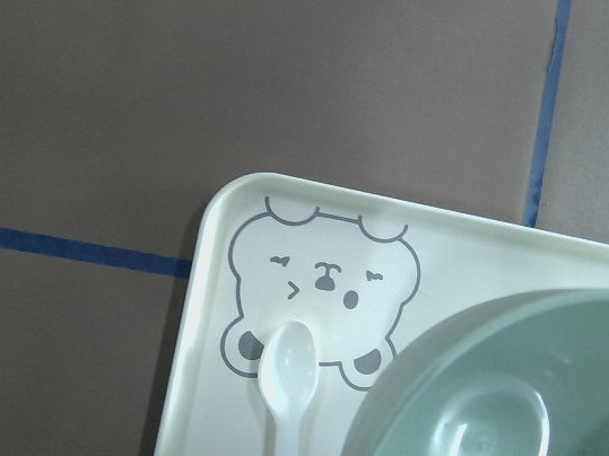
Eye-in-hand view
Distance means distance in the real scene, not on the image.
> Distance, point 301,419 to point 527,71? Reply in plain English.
251 millimeters
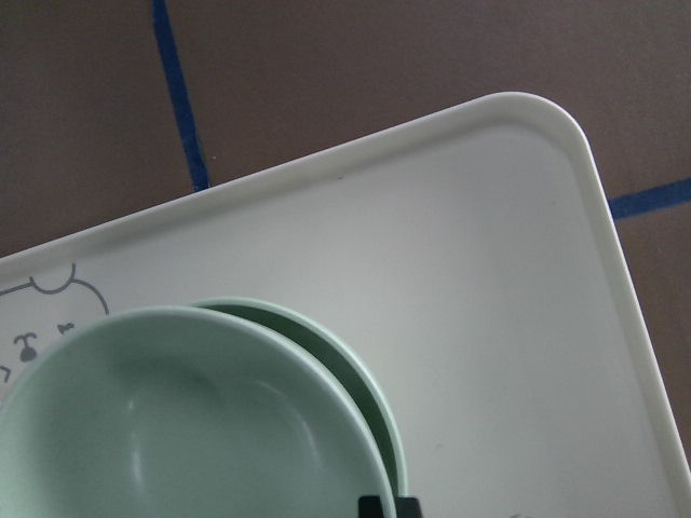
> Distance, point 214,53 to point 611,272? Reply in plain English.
220 millimeters
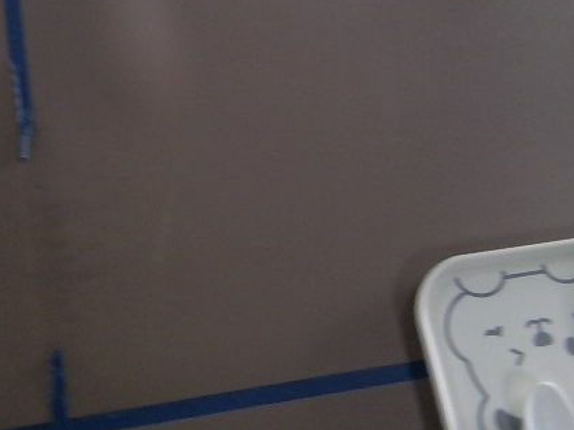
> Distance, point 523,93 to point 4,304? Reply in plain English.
338 millimeters
